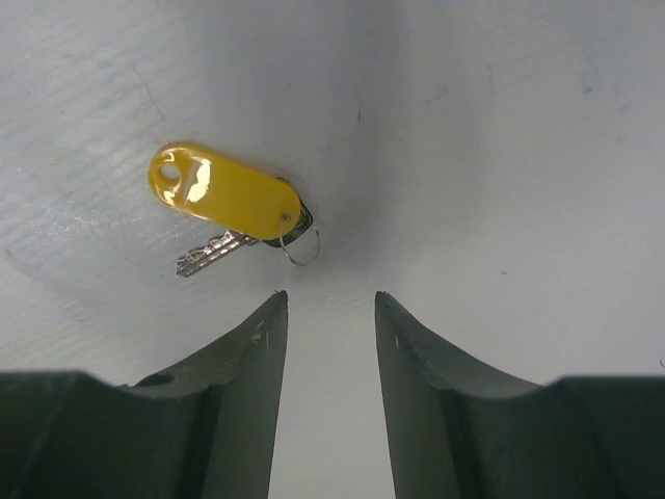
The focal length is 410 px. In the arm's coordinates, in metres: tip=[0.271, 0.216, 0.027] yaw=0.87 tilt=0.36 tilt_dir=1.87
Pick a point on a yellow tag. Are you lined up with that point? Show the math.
Yellow tag: at (200, 182)
Where the gripper would land: (323, 279)
Gap right in the picture ≈ -0.038 m
Gap up in the picture ≈ 0.047 m
Picture right, in the arm's axes = (cos(yaw), sin(yaw)) = (cos(0.87), sin(0.87)) = (0.645, 0.764)
Picture up, in the arm's axes = (-sin(yaw), cos(yaw)) = (-0.764, 0.645)
Move = gap right * picture right + gap up * picture up = -0.038 * (0.645, 0.764) + 0.047 * (-0.764, 0.645) = (-0.060, 0.001) m
Goal = tip + move = (0.271, 0.216) + (-0.060, 0.001) = (0.211, 0.217) m
Distance to move = sqrt((-0.060)^2 + 0.001^2) = 0.060 m
Lined up (within 0.02 m)? 0.060 >= 0.02, so no
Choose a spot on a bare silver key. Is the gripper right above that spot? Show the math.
Bare silver key: at (197, 259)
Where the gripper would land: (323, 279)
Gap right in the picture ≈ -0.045 m
Gap up in the picture ≈ 0.016 m
Picture right, in the arm's axes = (cos(yaw), sin(yaw)) = (cos(0.87), sin(0.87)) = (0.645, 0.764)
Picture up, in the arm's axes = (-sin(yaw), cos(yaw)) = (-0.764, 0.645)
Move = gap right * picture right + gap up * picture up = -0.045 * (0.645, 0.764) + 0.016 * (-0.764, 0.645) = (-0.041, -0.024) m
Goal = tip + move = (0.271, 0.216) + (-0.041, -0.024) = (0.230, 0.192) m
Distance to move = sqrt((-0.041)^2 + (-0.024)^2) = 0.048 m
Lined up (within 0.02 m)? 0.048 >= 0.02, so no
